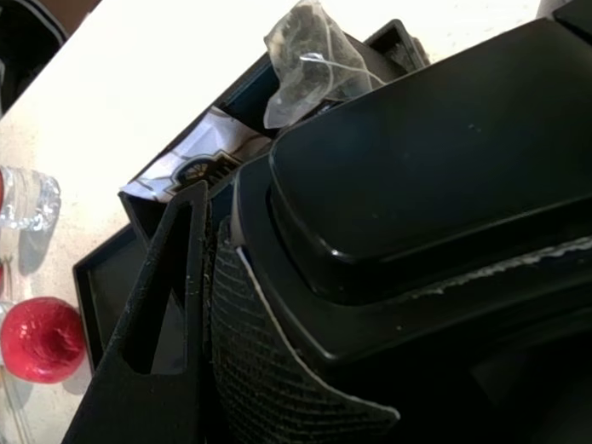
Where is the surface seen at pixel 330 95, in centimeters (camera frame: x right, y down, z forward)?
(1.3, -5.2, 23.6)

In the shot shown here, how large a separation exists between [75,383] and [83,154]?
0.226 meters

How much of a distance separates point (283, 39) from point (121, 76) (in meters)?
0.301

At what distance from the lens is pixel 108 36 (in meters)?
0.516

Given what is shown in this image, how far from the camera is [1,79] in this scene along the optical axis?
42.23 inches

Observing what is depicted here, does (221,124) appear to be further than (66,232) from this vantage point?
No

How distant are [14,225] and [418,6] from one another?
0.434 metres

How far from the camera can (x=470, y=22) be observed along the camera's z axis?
1.022 ft

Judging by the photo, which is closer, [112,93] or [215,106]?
[215,106]

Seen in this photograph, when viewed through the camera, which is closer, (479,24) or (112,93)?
(479,24)

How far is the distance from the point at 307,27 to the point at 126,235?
0.286 m

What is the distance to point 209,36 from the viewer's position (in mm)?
432

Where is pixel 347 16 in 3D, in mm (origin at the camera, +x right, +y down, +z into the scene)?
(31, -129, 358)

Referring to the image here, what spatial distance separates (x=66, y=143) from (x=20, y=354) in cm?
22.6

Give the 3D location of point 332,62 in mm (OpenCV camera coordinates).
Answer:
(14, -66, 235)

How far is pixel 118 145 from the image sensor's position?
1.630 feet

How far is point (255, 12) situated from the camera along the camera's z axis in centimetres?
40.4

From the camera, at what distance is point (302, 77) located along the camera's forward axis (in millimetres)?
240

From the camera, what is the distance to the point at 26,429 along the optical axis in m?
0.556

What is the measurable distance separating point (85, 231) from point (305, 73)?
0.360 m

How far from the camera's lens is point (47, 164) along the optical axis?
0.578 m
